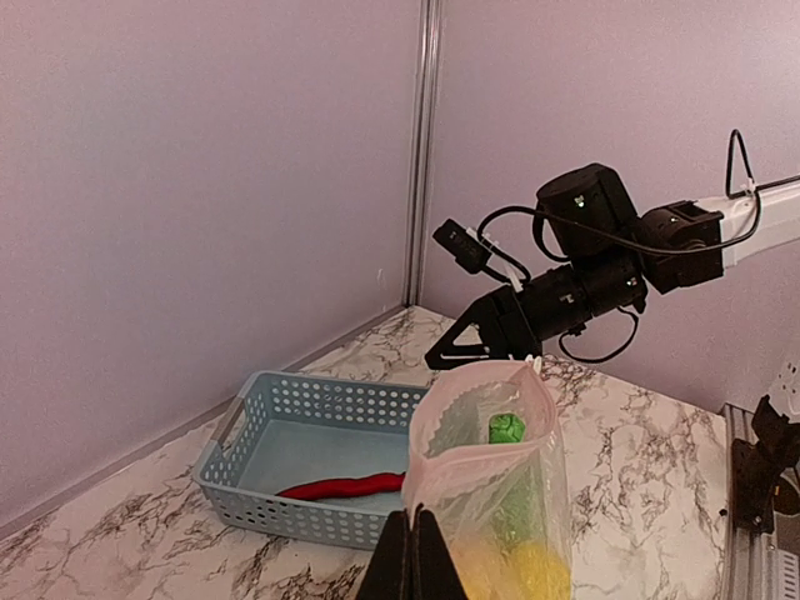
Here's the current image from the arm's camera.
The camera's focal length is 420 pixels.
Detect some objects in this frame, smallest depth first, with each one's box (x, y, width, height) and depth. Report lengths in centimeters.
red chili pepper: [278, 472, 127, 29], 47.3 cm
gray plastic basket: [192, 371, 236, 179], 55.9 cm

